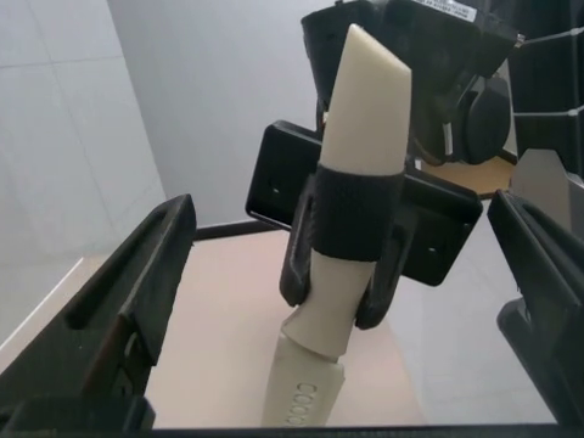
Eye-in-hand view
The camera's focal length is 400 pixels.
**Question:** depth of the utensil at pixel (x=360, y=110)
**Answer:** Its depth is about 0.117 meters.

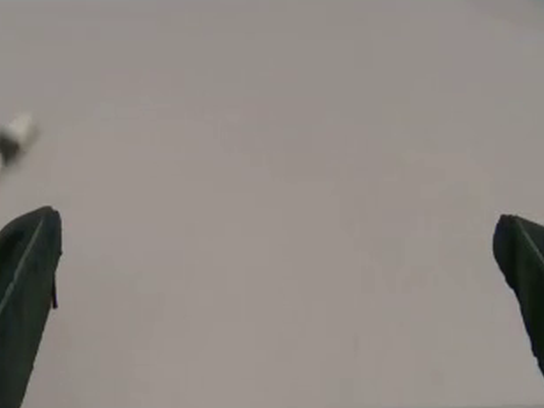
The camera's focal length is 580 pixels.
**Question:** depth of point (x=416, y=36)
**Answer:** Its depth is about 0.647 meters.

